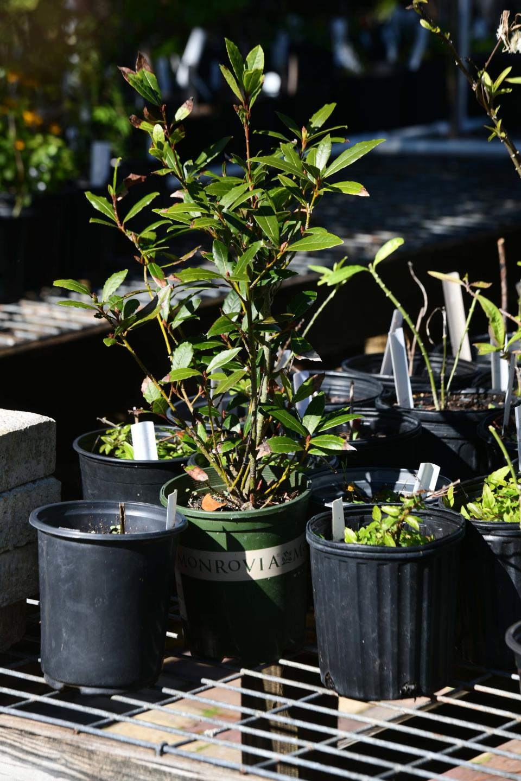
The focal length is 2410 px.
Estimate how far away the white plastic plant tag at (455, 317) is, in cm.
326.2
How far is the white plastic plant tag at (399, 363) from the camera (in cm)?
300.6
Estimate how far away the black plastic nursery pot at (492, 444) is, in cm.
291.8
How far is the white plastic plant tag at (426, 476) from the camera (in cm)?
269.3
